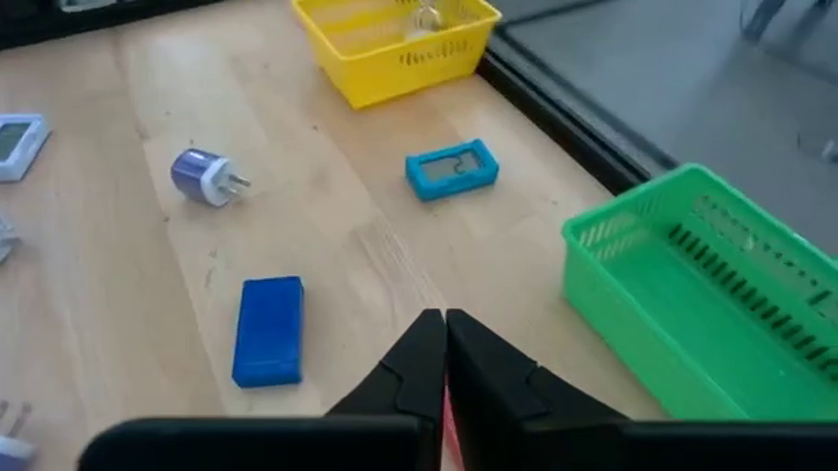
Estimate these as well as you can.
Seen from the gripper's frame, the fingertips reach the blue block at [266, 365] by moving 0.08 meters left, 0.09 meters down and 0.10 meters forward.
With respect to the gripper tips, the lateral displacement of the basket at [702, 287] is 0.18 meters right.
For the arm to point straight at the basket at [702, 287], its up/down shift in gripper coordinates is 0.07 meters down.
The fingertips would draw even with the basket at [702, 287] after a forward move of 0.16 meters.
